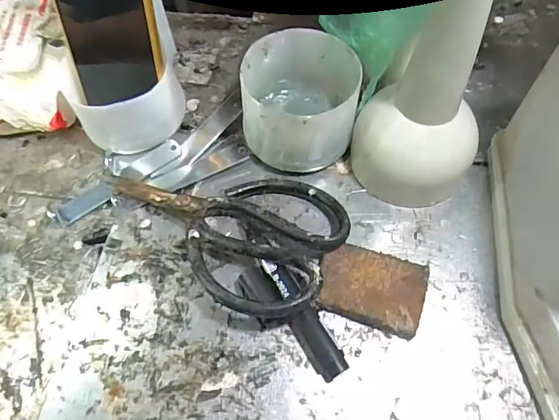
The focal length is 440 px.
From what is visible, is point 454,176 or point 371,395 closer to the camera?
point 371,395

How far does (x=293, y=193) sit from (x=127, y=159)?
14.3 centimetres

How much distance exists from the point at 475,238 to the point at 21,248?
0.339 meters

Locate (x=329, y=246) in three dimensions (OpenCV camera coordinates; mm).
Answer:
(34, 24, 301)

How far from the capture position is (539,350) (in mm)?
263

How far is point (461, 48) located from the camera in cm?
25.5

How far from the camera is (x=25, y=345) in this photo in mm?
304

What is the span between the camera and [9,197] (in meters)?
0.364

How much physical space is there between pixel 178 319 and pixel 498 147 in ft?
0.878

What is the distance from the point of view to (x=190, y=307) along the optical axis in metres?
0.302

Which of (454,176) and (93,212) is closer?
(454,176)

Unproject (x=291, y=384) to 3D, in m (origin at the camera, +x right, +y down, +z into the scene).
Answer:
(0.008, 0.109, 0.277)

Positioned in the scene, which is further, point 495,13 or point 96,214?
point 495,13

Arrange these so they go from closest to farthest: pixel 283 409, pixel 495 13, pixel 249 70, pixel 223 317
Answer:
1. pixel 283 409
2. pixel 223 317
3. pixel 249 70
4. pixel 495 13

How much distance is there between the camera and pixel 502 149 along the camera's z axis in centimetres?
33.2

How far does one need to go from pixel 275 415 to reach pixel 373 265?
0.114m

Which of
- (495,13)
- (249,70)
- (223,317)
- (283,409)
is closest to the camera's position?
(283,409)

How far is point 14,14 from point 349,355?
0.407 metres

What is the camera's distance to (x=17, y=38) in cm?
38.7

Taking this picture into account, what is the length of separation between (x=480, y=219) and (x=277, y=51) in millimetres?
200

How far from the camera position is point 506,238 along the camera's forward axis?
304 mm

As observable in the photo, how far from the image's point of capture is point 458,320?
293 millimetres

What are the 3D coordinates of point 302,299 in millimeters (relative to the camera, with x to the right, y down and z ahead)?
(14, 54, 268)
